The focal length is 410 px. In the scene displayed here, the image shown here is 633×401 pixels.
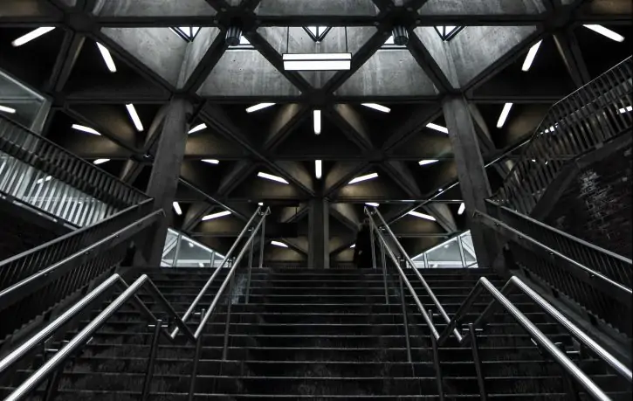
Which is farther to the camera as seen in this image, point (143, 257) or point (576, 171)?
point (143, 257)

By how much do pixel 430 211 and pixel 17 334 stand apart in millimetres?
15244

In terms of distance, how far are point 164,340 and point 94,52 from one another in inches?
426

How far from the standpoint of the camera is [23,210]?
247 inches

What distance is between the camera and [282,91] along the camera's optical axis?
1165 centimetres

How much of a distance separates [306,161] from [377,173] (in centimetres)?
296

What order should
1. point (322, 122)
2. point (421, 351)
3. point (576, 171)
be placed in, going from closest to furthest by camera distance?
point (421, 351), point (576, 171), point (322, 122)

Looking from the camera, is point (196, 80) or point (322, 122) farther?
point (322, 122)

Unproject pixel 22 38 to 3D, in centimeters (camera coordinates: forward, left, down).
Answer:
(1012, 728, -399)

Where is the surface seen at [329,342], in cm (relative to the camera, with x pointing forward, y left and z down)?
(385, -12, 133)

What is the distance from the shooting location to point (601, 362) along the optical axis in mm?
1362

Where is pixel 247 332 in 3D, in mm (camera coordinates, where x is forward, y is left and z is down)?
(4133, 697, 1332)

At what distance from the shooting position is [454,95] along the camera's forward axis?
11141 millimetres

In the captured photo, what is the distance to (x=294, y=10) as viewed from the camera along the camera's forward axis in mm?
9578

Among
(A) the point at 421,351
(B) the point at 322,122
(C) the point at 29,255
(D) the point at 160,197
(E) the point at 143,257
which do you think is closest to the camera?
(A) the point at 421,351

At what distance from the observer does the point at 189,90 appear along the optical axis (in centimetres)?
1100

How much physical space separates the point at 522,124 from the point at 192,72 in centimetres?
1003

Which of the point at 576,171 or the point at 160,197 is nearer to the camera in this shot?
the point at 576,171

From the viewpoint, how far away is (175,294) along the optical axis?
514 centimetres

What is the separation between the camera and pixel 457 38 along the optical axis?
12023mm

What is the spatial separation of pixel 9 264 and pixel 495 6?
10.4m

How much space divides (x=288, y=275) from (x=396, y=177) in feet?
32.0

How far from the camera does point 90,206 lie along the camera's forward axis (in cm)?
772
